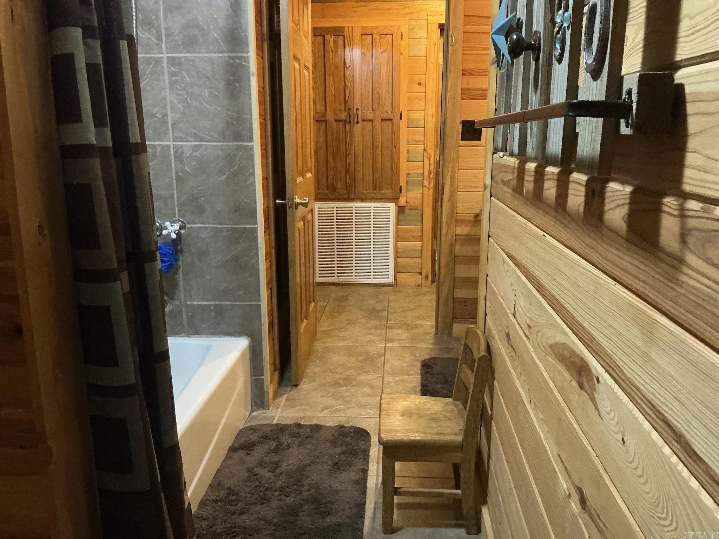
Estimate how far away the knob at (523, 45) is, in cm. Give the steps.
Opposite edges: (506, 46), (541, 46)
True span ~ 6.0 cm
Apparent span = 541 - 506 = 35 px
Focal length ~ 580 px
Depth = focal length * true span / apparent span = 580 * 6.0 / 35 = 99.4 cm
